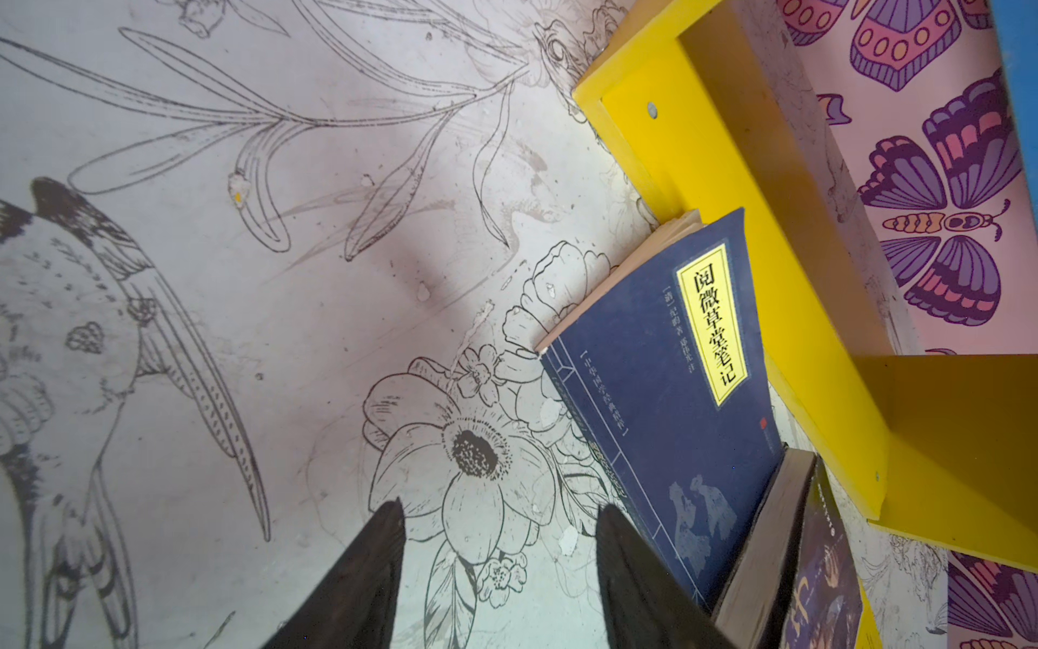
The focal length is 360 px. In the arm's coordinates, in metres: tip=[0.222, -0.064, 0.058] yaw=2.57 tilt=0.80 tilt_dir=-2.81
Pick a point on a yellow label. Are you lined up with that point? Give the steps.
Yellow label: pixel (704, 278)
Where the gripper would land if lowered straight down: (419, 477)
Offset right in the picture ≈ 0.150 m
Offset up in the picture ≈ 0.085 m
Picture right, in the arm's axes = (cos(yaw), sin(yaw)) = (cos(2.57), sin(2.57)) = (-0.841, 0.541)
Picture up, in the arm's axes = (-sin(yaw), cos(yaw)) = (-0.541, -0.841)
Move = offset right * picture right + offset up * picture up = 0.150 * (-0.841, 0.541) + 0.085 * (-0.541, -0.841) = (-0.172, 0.010) m
New position = tip + move = (0.222, -0.064) + (-0.172, 0.010) = (0.050, -0.054) m
Distance to move = sqrt((-0.172)^2 + 0.010^2) = 0.172 m
Lined up (within 0.02 m)? 0.172 >= 0.02, so no
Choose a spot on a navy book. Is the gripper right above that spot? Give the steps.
Navy book: pixel (654, 366)
Where the gripper would land if lowered straight down: (419, 477)
Offset right in the picture ≈ 0.127 m
Offset up in the picture ≈ 0.039 m
Picture right, in the arm's axes = (cos(yaw), sin(yaw)) = (cos(2.57), sin(2.57)) = (-0.841, 0.541)
Picture up, in the arm's axes = (-sin(yaw), cos(yaw)) = (-0.541, -0.841)
Move = offset right * picture right + offset up * picture up = 0.127 * (-0.841, 0.541) + 0.039 * (-0.541, -0.841) = (-0.128, 0.036) m
New position = tip + move = (0.222, -0.064) + (-0.128, 0.036) = (0.094, -0.028) m
Distance to move = sqrt((-0.128)^2 + 0.036^2) = 0.133 m
Lined up (within 0.02 m)? 0.133 >= 0.02, so no
